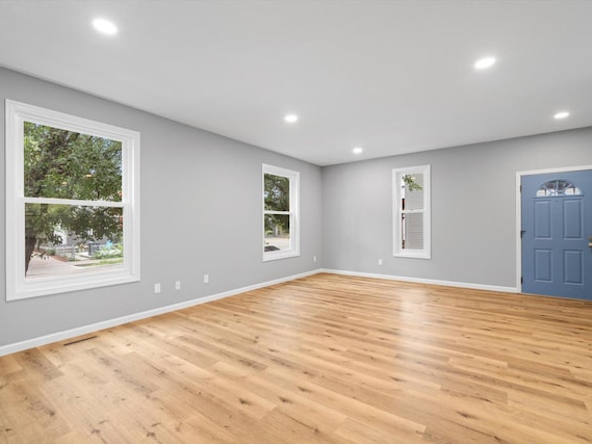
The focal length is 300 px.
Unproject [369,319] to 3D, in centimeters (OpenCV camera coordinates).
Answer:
(93, 124, 380)

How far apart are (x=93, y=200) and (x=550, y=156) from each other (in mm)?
6811

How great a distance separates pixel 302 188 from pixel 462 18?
16.0 feet

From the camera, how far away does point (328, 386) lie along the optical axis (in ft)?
7.32

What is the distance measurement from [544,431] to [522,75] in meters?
3.09

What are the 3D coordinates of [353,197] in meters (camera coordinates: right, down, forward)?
(1.32, -0.58, 7.01)

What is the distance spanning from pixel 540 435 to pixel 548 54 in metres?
2.97

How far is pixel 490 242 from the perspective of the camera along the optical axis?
17.9 feet

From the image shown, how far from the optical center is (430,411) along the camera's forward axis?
6.40 feet

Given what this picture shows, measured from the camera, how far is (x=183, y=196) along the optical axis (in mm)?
4308

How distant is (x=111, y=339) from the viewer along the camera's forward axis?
3085 millimetres

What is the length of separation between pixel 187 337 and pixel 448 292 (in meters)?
4.36

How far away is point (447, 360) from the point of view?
105 inches

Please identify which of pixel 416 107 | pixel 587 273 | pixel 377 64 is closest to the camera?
pixel 377 64

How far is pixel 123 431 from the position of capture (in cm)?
173

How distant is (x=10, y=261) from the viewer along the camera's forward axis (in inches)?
107

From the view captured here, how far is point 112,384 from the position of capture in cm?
223

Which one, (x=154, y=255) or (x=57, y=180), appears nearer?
(x=57, y=180)

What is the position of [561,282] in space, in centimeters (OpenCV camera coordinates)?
(427, 97, 495)

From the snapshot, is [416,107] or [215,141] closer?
[416,107]

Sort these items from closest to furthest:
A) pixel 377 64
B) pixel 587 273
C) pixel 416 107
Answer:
pixel 377 64
pixel 416 107
pixel 587 273

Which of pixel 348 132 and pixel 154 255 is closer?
pixel 154 255

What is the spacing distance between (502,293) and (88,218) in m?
6.36
